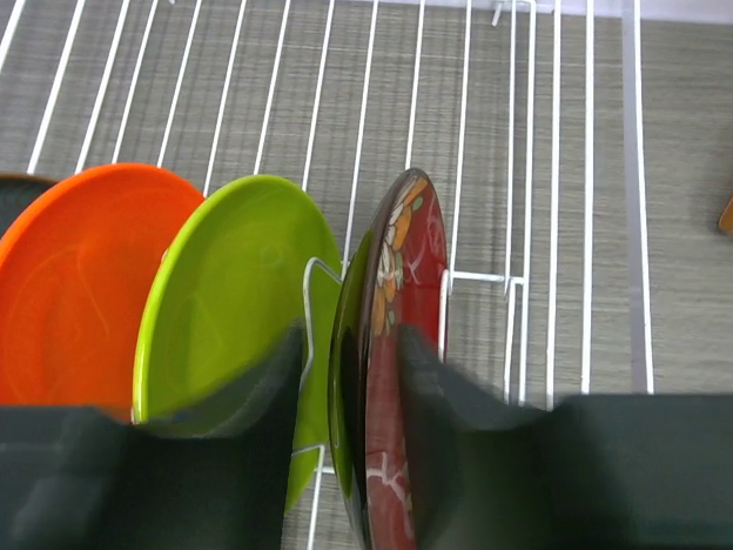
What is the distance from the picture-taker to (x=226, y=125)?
30.4 cm

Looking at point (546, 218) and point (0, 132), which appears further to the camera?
point (0, 132)

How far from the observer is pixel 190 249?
0.149m

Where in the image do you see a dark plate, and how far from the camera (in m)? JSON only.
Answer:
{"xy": [1, 198], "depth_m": 0.196}

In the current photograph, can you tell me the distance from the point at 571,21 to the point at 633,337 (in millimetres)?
217

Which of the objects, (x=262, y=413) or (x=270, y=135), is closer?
(x=262, y=413)

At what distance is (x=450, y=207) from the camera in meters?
0.287

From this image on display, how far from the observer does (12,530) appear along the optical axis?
2.9 cm

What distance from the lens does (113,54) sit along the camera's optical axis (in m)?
0.316

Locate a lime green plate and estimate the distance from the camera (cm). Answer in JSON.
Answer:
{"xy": [240, 297], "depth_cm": 17.6}

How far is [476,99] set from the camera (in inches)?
11.94

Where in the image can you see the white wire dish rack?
(533, 168)

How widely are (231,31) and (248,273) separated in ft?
0.737

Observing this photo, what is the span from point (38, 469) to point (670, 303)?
1.028 feet

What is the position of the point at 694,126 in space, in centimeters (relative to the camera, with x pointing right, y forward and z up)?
(21.1, 29.5, 9.6)

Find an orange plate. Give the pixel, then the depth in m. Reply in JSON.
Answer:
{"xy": [69, 286], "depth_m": 0.168}

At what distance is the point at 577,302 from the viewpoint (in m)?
0.272

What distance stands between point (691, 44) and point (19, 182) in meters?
0.404

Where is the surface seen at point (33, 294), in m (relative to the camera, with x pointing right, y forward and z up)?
(-0.113, 0.154, -0.007)

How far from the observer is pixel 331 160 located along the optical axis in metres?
0.297

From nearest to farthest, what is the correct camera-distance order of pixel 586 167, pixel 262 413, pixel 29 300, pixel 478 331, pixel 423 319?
1. pixel 262 413
2. pixel 29 300
3. pixel 423 319
4. pixel 478 331
5. pixel 586 167
